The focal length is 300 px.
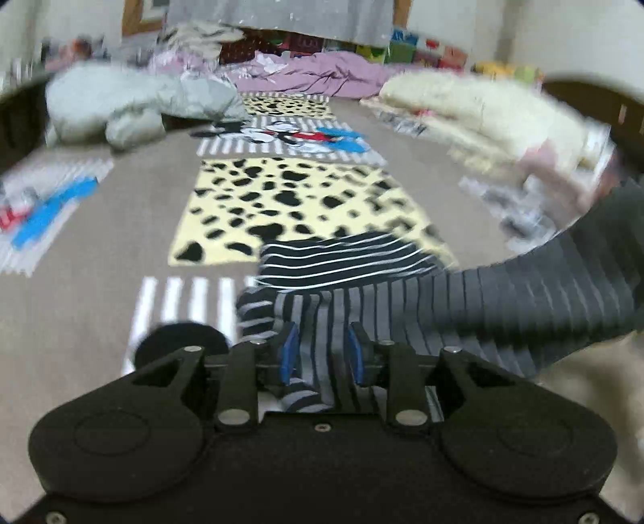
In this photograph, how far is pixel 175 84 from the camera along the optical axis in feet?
1.698

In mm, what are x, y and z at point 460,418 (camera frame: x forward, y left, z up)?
(56, -31, -36)

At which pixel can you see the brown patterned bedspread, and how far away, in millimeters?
(120,242), 269 millimeters

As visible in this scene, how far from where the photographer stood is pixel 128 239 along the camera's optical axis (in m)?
0.275

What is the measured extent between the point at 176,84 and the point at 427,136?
69.5cm

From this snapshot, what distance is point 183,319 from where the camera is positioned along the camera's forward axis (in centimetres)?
21.5

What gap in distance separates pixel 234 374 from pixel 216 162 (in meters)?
0.439

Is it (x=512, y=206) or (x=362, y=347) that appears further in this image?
(x=512, y=206)

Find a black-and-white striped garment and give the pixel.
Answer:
[341, 262]

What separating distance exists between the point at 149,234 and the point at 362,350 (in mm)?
280

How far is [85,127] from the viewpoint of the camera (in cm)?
40.3

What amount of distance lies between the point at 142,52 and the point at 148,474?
56.39 inches

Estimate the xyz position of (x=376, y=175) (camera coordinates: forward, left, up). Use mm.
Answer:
(481, -88, 141)

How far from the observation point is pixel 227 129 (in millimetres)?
584

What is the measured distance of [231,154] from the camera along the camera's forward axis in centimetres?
47.2

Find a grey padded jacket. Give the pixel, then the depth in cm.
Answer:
(133, 105), 43.6 cm

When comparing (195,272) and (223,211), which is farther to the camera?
(223,211)

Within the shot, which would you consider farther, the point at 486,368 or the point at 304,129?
the point at 304,129

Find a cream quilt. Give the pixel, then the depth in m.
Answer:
(482,113), 0.782 m

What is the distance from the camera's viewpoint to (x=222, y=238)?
0.298 meters

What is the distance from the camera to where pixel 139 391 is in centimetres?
6.1
